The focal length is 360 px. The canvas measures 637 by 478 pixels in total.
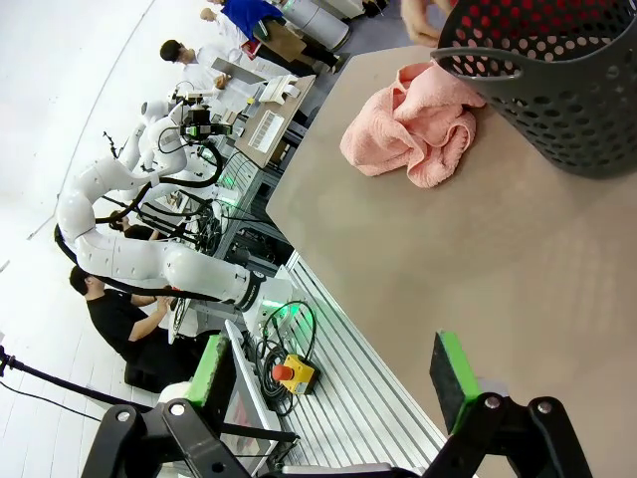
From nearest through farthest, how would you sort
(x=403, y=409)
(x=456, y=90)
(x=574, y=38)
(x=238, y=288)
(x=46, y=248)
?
(x=574, y=38) < (x=456, y=90) < (x=403, y=409) < (x=238, y=288) < (x=46, y=248)

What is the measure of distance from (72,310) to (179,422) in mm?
3614

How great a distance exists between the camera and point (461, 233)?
0.49 m

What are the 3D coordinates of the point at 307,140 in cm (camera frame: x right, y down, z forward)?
(-3.9, -32.9, 110.6)

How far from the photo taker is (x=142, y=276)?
0.85 m

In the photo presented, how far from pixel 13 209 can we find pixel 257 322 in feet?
12.65

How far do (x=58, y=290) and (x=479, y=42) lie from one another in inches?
147.43

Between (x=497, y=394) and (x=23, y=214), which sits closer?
(x=497, y=394)

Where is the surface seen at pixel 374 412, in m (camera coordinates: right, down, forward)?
(0.111, 0.336, 0.664)

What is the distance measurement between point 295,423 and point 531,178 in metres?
0.79

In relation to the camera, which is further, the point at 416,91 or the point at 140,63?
the point at 140,63

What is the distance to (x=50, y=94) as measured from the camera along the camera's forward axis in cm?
285.0

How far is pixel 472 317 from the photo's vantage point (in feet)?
1.39

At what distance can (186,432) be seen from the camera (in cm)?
8.4

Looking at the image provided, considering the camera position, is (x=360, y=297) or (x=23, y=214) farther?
(x=23, y=214)

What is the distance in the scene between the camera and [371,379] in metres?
0.71

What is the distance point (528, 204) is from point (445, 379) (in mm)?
384

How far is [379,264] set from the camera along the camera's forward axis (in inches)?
24.05

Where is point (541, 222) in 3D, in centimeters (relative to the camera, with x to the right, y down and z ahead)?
(27.3, -2.8, 38.2)

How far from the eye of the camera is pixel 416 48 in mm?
776

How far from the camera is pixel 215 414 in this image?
0.11m

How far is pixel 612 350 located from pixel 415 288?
304 mm

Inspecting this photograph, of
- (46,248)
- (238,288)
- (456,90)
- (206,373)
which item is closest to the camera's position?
(206,373)
